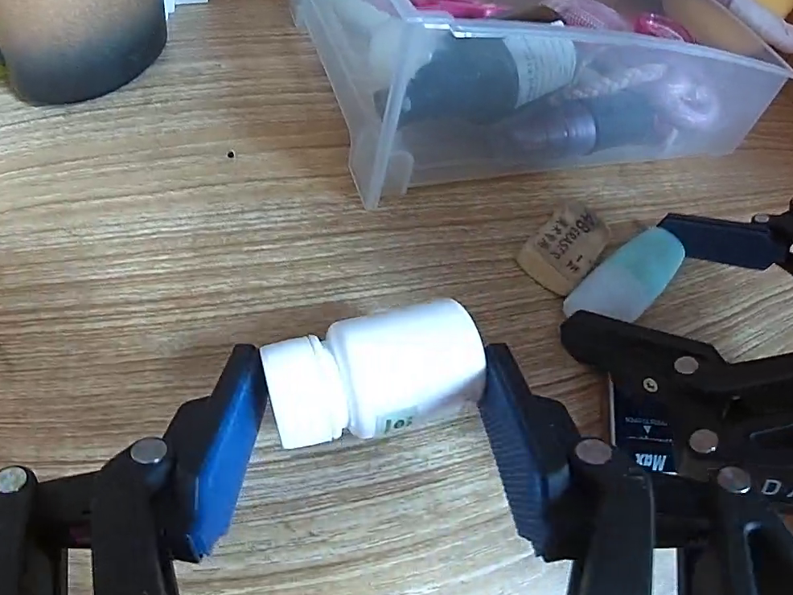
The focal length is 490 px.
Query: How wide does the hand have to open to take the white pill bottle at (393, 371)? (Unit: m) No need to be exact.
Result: 0.03 meters
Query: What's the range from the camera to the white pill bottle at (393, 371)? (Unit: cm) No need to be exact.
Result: 10 centimeters
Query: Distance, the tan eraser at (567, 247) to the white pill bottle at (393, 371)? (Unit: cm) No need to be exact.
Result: 10 centimeters
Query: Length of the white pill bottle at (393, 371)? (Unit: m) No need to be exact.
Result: 0.05 meters
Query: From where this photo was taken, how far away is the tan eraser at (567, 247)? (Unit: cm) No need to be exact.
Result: 17 centimeters
